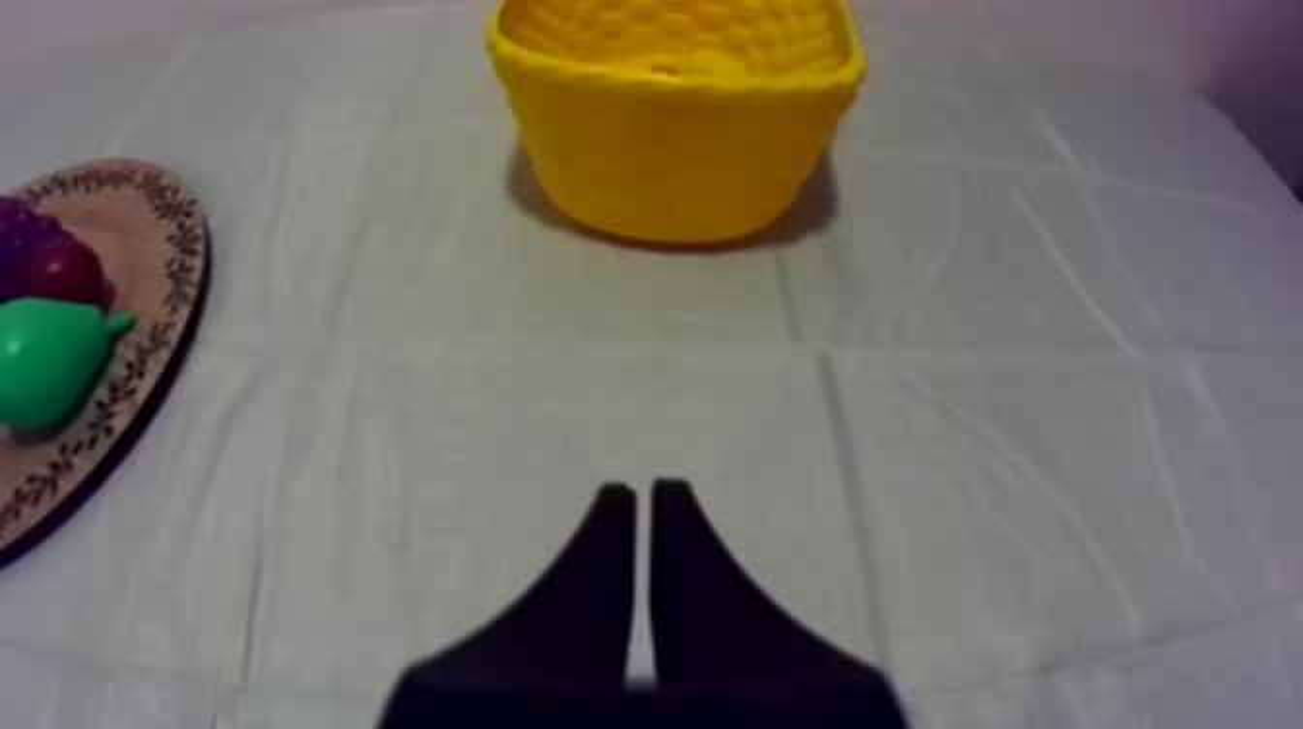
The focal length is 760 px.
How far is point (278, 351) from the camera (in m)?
0.323
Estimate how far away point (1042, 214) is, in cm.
44.8
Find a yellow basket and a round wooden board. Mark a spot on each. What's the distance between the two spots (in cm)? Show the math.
Yellow basket: at (681, 97), depth ≈ 29.8 cm
Round wooden board: at (125, 206), depth ≈ 36.6 cm
Difference in the image plane ≈ 34.0 cm
Depth difference = 36.6 - 29.8 = 6.8 cm
Distance = √(difference in the image plane² + depth difference²) = √(34.0² + 6.8²) = 34.7 cm
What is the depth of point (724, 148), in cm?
32.5
